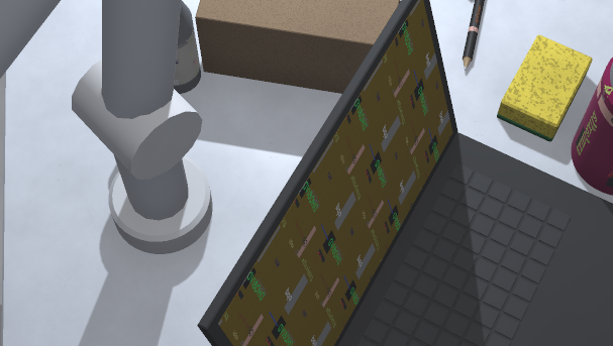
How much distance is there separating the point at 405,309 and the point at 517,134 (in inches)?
8.34

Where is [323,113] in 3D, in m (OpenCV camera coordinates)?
(0.016, -0.056, 0.996)

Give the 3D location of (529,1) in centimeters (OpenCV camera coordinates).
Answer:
(22.5, -17.3, 105.7)

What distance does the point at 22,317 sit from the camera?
2.958ft

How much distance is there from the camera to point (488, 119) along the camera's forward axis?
3.258 ft

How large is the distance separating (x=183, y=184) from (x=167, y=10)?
23.5 cm

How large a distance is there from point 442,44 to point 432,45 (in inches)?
6.72

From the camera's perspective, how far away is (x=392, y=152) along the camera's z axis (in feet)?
2.814

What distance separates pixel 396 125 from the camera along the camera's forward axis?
0.849 m

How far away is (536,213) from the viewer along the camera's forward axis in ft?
3.061

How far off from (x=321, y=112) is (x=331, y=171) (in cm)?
23.0

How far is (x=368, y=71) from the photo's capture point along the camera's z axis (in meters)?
0.778

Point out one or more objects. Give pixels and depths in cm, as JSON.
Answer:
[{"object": "laptop", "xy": [430, 267], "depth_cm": 90.9}, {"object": "pen", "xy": [474, 24], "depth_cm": 103.2}, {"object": "box", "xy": [291, 18], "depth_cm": 93.7}]

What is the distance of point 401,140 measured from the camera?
2.843 feet

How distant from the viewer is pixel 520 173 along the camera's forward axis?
95.3cm

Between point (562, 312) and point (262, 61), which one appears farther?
point (262, 61)
